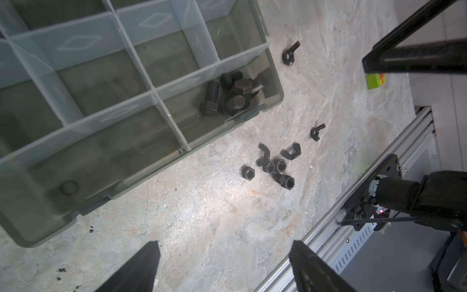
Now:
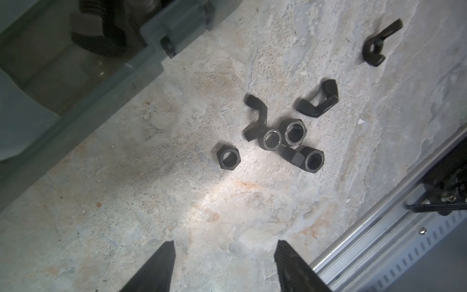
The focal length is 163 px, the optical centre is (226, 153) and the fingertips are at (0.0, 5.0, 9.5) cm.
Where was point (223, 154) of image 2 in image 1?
[246, 170]
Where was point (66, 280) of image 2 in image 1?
[138, 241]
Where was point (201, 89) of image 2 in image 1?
[240, 137]
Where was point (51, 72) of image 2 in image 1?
[179, 116]
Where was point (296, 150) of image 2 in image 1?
[281, 175]
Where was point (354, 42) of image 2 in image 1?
[307, 128]
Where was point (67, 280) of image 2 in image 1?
[139, 241]
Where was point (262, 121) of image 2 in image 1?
[267, 157]
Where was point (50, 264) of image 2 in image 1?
[134, 226]
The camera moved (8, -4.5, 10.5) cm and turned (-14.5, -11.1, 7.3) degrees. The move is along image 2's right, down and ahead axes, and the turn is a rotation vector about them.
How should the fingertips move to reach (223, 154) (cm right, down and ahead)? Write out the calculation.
Match in image 1: (246, 170)
Lens distortion: small
Corrected for the turn = (246, 170) rotated by (14.5, 11.1, -7.3) degrees = (279, 123)
Parallax in x = 279 - 223 = 56 px
Pixels from centre = 279 - 226 = 53 px
Depth = (focal length * move right - pixels from centre * move ahead) / parallax = (163 * 8 - 53 * 10.5) / 56 = (1304 - 556.5) / 56 = 747.5 / 56 = 13.3 cm
Right of the camera = (x - centre x) * depth / focal length = (223 - 226) * 13.3 / 163 = -0.2 cm
Down from the camera = (y - centre y) * depth / focal length = (154 - 153) * 13.3 / 163 = 0.1 cm
Offset = (right, down, depth) - fingertips = (-0.2, 0.1, 13.3) - (0.0, 5.0, 9.5) = (-0.2, -4.9, 3.8) cm
Would the fingertips close on that exact spot? no
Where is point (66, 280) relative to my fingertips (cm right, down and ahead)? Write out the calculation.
Match in image 1: (138, 241)
Lens distortion: small
Corrected for the turn = (138, 241) rotated by (14.5, 11.1, -7.3) degrees = (189, 196)
Parallax in x = 189 - 66 = 123 px
Pixels from centre = 189 - 226 = -37 px
Depth = (focal length * move right - pixels from centre * move ahead) / parallax = (163 * 8 - (-37) * 10.5) / 123 = (1304 - (-388.5)) / 123 = 1692.5 / 123 = 13.8 cm
Right of the camera ≈ -13.7 cm
Down from the camera ≈ 10.2 cm
Offset = (right, down, depth) - fingertips = (-13.7, 10.2, 13.8) - (0.0, 5.0, 9.5) = (-13.7, 5.2, 4.3) cm
Would the fingertips close on that exact spot? no
